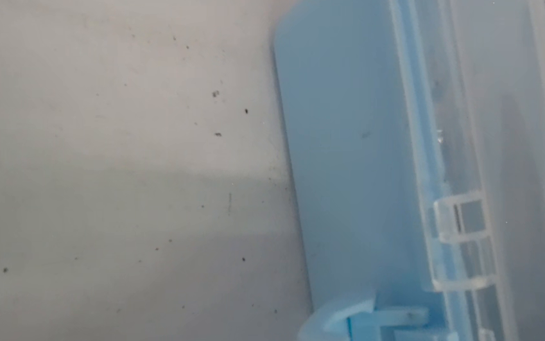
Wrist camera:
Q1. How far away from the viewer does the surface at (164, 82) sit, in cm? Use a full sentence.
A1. Measured from the camera, the surface at (164, 82) is 14.8 cm away.

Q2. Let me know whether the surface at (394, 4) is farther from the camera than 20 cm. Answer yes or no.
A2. no

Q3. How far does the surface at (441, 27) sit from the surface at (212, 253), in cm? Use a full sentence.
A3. The surface at (212, 253) and the surface at (441, 27) are 9.5 cm apart.

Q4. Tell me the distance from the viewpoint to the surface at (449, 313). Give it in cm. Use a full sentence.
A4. Measured from the camera, the surface at (449, 313) is 10.7 cm away.

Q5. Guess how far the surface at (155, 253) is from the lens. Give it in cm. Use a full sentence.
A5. The z-distance from the camera to the surface at (155, 253) is 13.8 cm.

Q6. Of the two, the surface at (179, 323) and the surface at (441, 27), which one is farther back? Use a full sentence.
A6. Of the pair the surface at (179, 323) and the surface at (441, 27), the one farther out is the surface at (179, 323).

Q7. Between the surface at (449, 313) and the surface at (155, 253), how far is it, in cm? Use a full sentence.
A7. Measured point to point, the surface at (155, 253) and the surface at (449, 313) are 8.8 cm apart.

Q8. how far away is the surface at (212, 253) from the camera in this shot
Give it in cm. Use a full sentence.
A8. The surface at (212, 253) appears at a camera distance of 14.7 cm.

